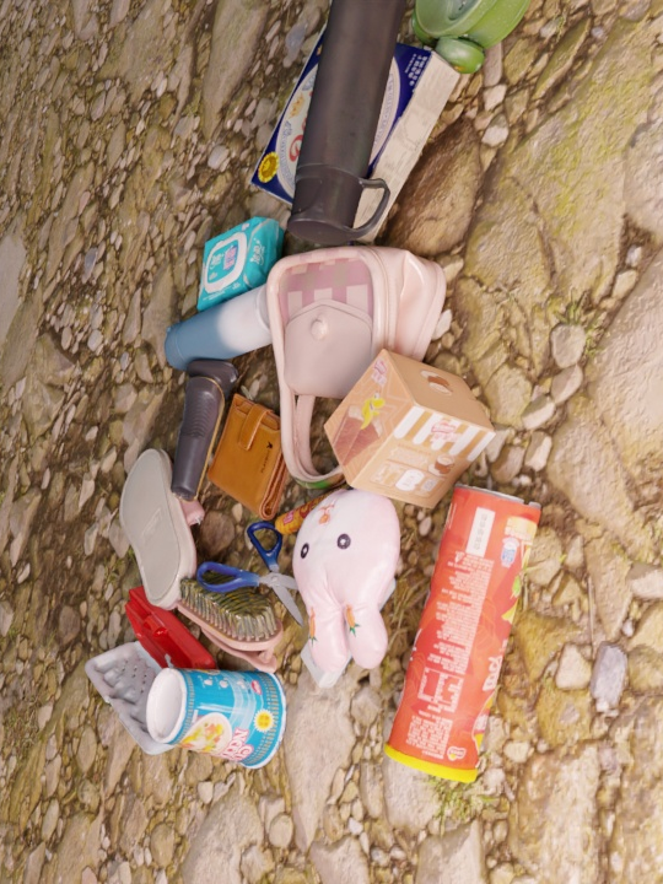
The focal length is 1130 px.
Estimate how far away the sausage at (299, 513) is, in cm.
108.5
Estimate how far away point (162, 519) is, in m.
1.281
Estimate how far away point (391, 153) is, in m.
1.084
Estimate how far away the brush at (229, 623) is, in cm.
114.0
